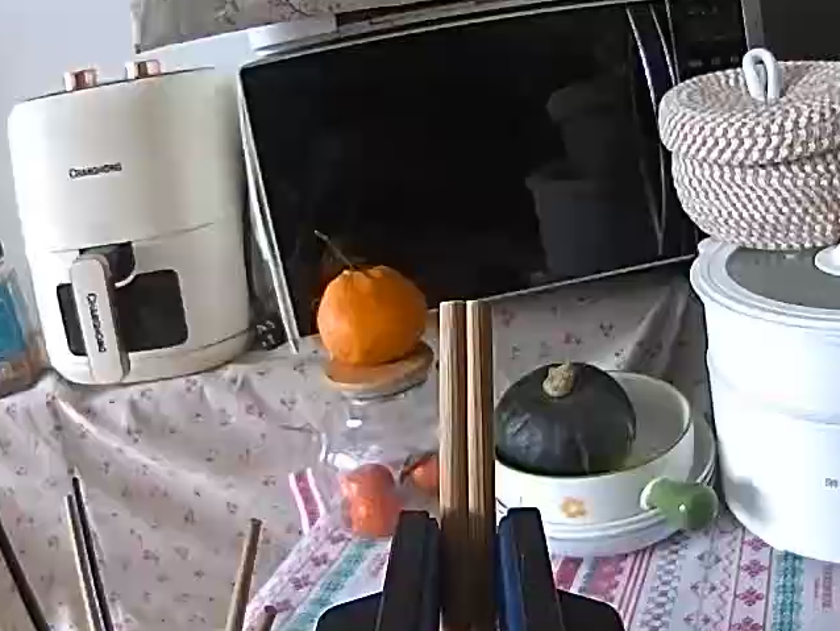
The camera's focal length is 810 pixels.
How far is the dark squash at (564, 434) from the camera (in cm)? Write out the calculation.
Physical size ≈ 7.6 cm
Edge pixels: (564, 362), (564, 474)
Apparent size = 474 - 362 = 112 px
Distance from the camera = focal length * physical size / apparent size = 810 * 7.6 / 112 = 55.0 cm
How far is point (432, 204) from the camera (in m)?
0.686
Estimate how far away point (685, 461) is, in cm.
52.6
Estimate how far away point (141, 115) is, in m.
0.679
